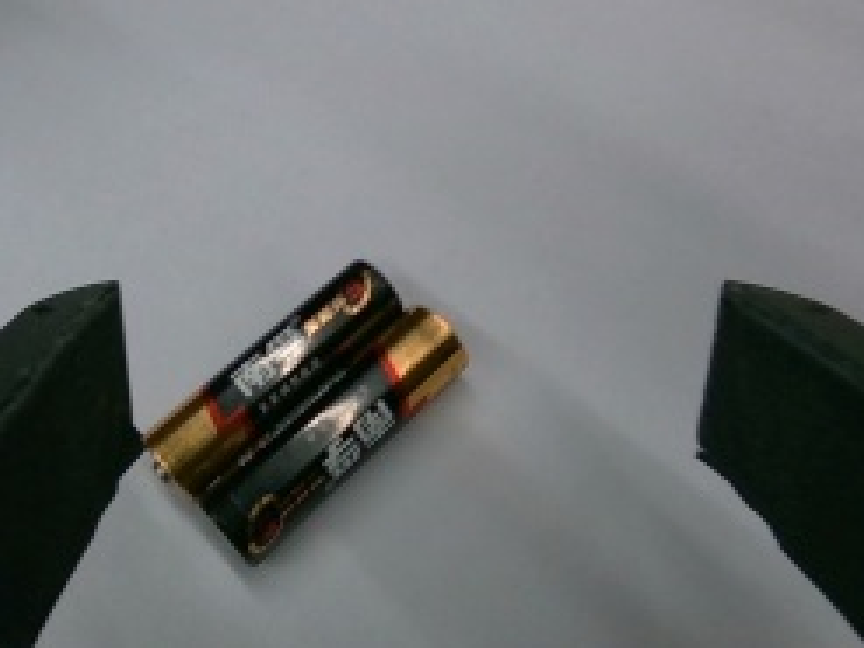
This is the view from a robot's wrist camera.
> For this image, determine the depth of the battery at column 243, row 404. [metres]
approximately 0.126 m
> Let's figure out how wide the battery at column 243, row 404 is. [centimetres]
approximately 1.2 cm
